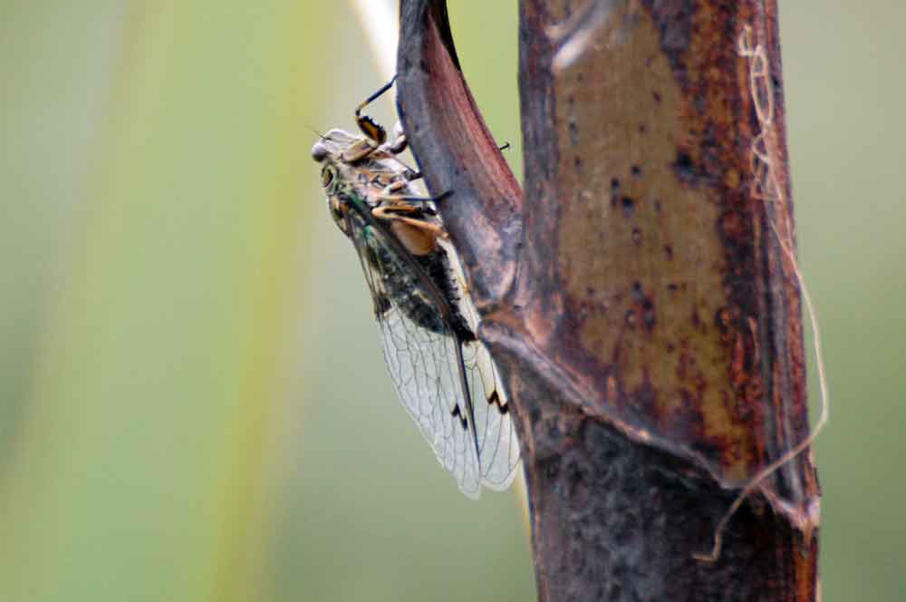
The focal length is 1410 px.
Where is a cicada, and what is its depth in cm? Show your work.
Location: (420, 305)
Endpoints: (355, 112), (493, 486)
Apparent size = √((493 − 355)² + (486 − 112)²) = 399 px
Physical size ≈ 3.0 cm
Distance from the camera = focal length × physical size / apparent size = 1410 × 3.0 / 399 = 10.6 cm
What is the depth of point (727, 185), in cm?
6.2
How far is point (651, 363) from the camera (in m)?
0.062
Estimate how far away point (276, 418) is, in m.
0.110
